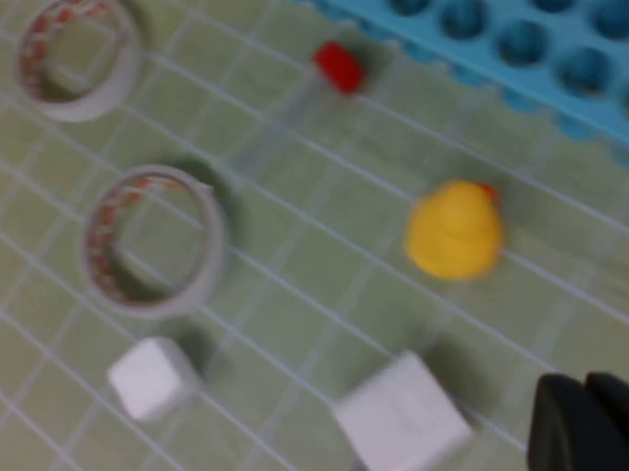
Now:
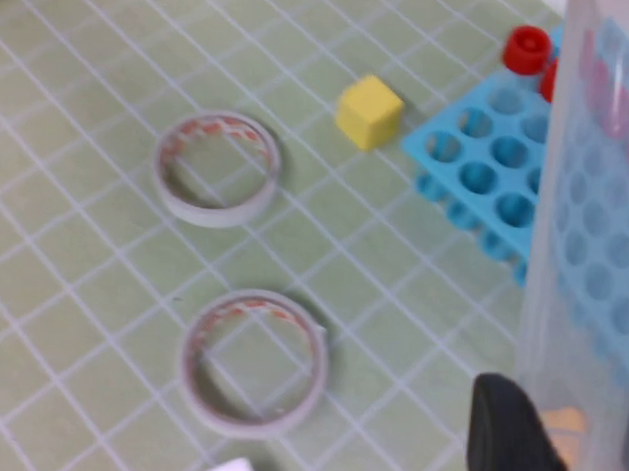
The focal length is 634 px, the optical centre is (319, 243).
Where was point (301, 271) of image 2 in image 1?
[185, 133]
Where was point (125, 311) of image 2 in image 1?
[37, 230]
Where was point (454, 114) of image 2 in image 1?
out of view
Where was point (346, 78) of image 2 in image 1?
out of view
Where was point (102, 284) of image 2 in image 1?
[12, 211]
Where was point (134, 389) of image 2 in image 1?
[62, 299]
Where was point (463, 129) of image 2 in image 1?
out of view
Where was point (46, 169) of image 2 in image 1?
out of view
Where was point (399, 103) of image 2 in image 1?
out of view
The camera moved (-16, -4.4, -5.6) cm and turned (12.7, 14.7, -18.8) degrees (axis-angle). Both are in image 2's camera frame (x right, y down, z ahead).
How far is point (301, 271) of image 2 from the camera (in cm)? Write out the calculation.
Same point in image 1: (185, 133)
Lens distortion: small
With the camera's turn undone = (185, 133) rotated by (-12.7, -14.7, 18.8) degrees = (32, 202)
Shift in x = 32 - 301 = -269 px
Pixels from centre = 32 - 319 = -287 px
Depth = (focal length · move right - pixels from centre · move ahead) / shift = (634 · (-16) - (-287) · (-5.6)) / (-269) = (-10144 - 1607.2) / (-269) = -11751.2 / (-269) = 43.7 cm
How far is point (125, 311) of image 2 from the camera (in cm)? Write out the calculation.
Same point in image 1: (37, 230)
Lens distortion: small
With the camera's turn undone = (37, 230) rotated by (-12.7, -14.7, 18.8) degrees = (-188, 243)
Shift in x = -188 - 125 = -313 px
Pixels from centre = -188 - 319 = -507 px
Depth = (focal length · move right - pixels from centre · move ahead) / shift = (634 · (-16) - (-507) · (-5.6)) / (-313) = (-10144 - 2839.2) / (-313) = -12983.2 / (-313) = 41.5 cm
